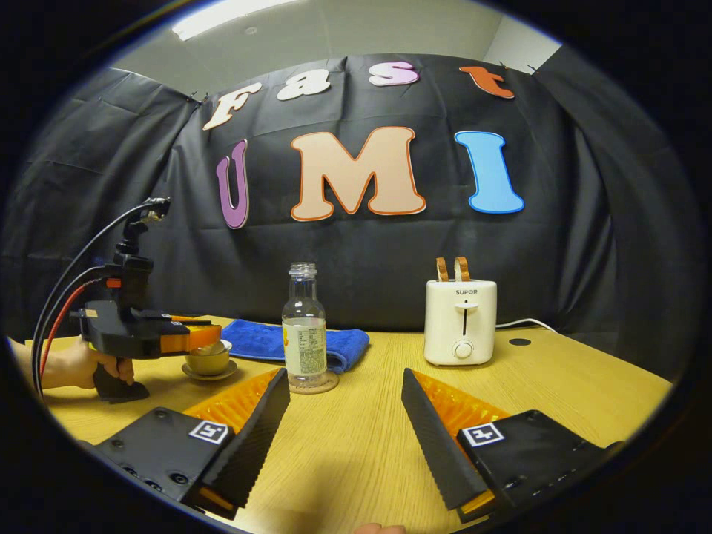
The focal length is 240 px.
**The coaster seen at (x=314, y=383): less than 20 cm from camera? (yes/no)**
no

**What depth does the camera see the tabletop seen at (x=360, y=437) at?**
17.4 cm

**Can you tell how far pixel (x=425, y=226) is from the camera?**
56.0 cm

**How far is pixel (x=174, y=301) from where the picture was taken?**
65.0 cm

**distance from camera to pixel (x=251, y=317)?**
71.6 cm

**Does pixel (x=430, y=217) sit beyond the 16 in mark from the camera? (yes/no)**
yes

